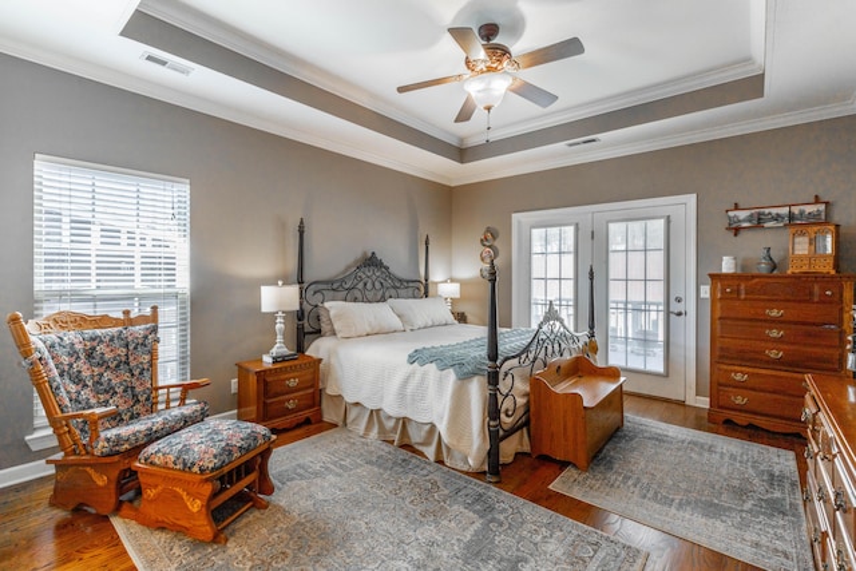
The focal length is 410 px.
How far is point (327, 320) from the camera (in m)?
4.039
